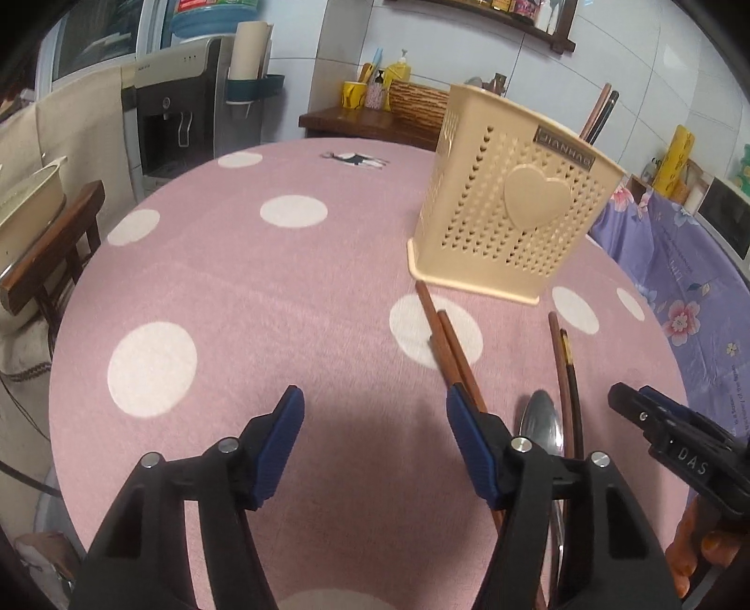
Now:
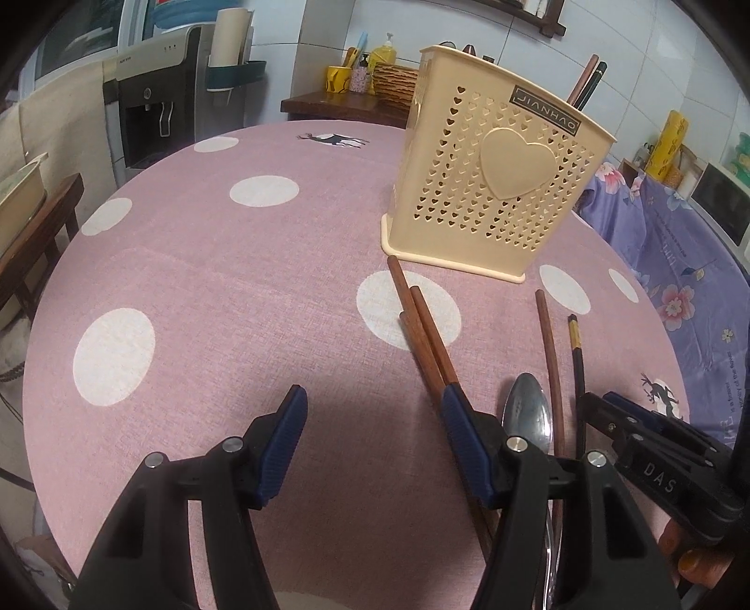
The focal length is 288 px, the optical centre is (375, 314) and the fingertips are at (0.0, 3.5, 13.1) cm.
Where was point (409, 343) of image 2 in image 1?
[438, 363]
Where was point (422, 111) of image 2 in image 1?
[453, 148]
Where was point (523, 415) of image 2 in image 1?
[538, 427]
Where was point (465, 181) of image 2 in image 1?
[489, 213]
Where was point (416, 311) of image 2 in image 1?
[443, 333]
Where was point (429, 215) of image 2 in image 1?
[455, 244]
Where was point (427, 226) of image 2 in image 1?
[452, 253]
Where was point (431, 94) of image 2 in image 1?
[462, 133]
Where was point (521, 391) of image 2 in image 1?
[535, 406]
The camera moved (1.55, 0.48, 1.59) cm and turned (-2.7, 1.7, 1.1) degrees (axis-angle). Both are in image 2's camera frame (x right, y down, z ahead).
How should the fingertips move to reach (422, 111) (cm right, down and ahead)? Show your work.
Same point in image 1: (453, 148)
Lens distortion: too large to triangulate
Estimated depth ≈ 13.3 cm
Right of the camera ≈ 2.7 cm
Down from the camera ≈ -11.6 cm
From the fingertips = (right, down, depth) - fingertips = (2.7, -11.6, 13.3) - (0.0, 3.5, 13.1) = (2.7, -15.1, 0.2) cm
Between the fingers? no
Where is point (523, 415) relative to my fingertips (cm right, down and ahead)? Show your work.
Same point in image 1: (538, 427)
Lens distortion: too large to triangulate
Estimated depth ≈ 13.1 cm
Right of the camera ≈ 7.9 cm
Down from the camera ≈ 5.3 cm
From the fingertips = (right, down, depth) - fingertips = (7.9, 5.3, 13.1) - (0.0, 3.5, 13.1) = (7.9, 1.8, 0.0) cm
Between the fingers? no
